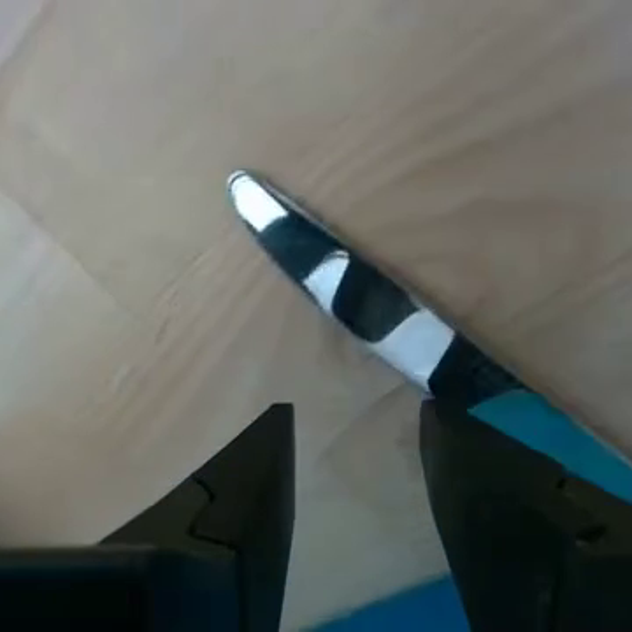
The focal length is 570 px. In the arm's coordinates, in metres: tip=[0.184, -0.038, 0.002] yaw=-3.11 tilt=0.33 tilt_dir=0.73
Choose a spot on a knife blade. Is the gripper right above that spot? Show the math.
Knife blade: pixel (337, 288)
Spot straight below the gripper: (369, 358)
Gap right in the image ≈ -0.007 m
Gap up in the image ≈ 0.018 m
Image right, in the arm's axes = (cos(yaw), sin(yaw)) = (cos(-3.11), sin(-3.11)) = (-1.000, -0.032)
Image up, in the arm's axes = (-sin(yaw), cos(yaw)) = (0.032, -1.000)
Move = gap right * image right + gap up * image up = -0.007 * (-1.000, -0.032) + 0.018 * (0.032, -1.000) = (0.008, -0.018) m
Goal = tip + move = (0.184, -0.038) + (0.008, -0.018) = (0.192, -0.056) m
Distance to move = sqrt(0.008^2 + (-0.018)^2) = 0.01970 m
Lined up (within 0.02 m)? 0.01970 < 0.02, so yes
